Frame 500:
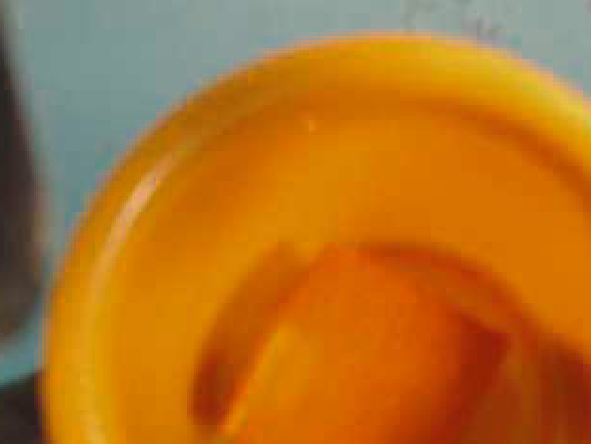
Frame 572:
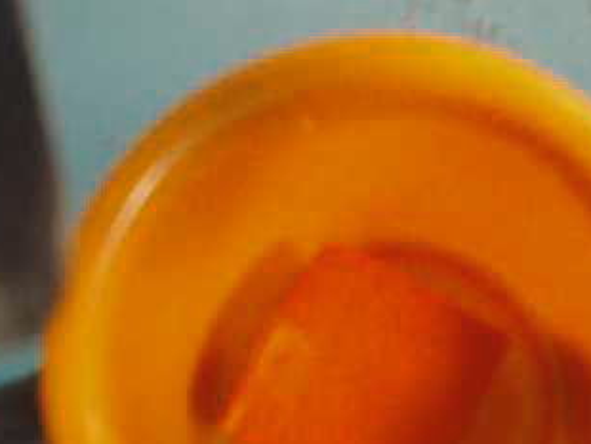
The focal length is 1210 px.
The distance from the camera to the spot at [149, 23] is 0.24 metres.
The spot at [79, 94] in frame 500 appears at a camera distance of 0.24 metres.
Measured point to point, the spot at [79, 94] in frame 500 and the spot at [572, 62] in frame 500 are 0.09 metres apart.
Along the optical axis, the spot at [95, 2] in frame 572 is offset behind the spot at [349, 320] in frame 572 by 0.12 metres.
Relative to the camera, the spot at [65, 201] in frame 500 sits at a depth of 0.23 metres.
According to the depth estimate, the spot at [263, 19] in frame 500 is 0.24 metres from the camera.
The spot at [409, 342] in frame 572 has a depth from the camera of 0.12 metres.
